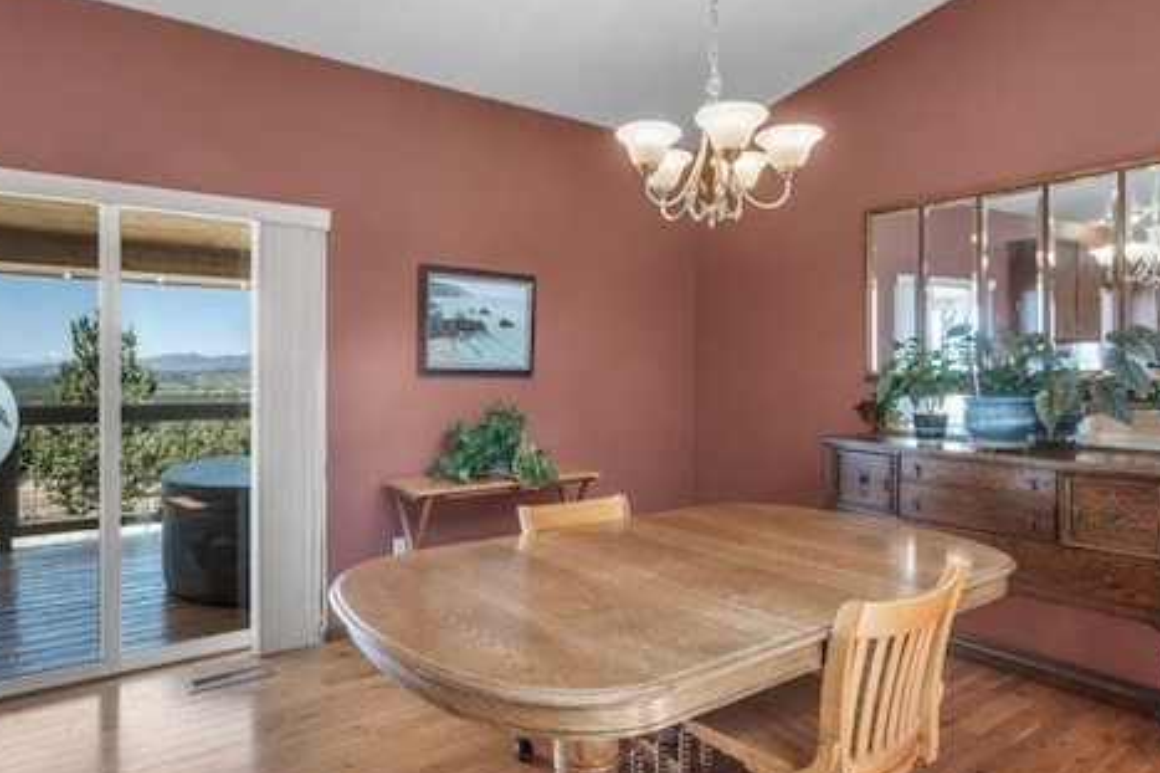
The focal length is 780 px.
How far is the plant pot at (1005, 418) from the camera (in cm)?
319.7
